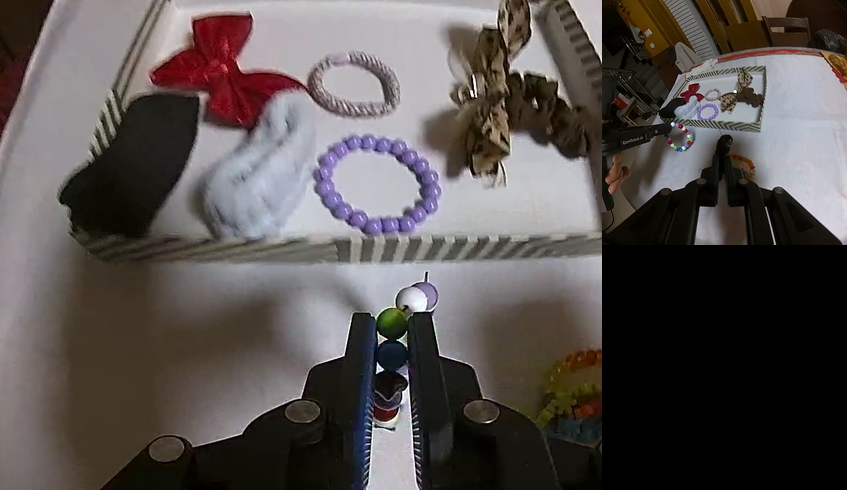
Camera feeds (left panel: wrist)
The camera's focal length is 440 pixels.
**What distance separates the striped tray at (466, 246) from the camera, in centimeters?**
approx. 20.3 centimeters

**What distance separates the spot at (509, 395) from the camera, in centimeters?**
approx. 20.1 centimeters

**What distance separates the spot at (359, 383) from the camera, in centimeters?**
approx. 9.5 centimeters

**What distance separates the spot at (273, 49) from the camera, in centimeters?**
approx. 30.0 centimeters

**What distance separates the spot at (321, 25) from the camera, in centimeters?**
approx. 30.6 centimeters

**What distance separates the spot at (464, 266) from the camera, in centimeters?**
approx. 23.0 centimeters

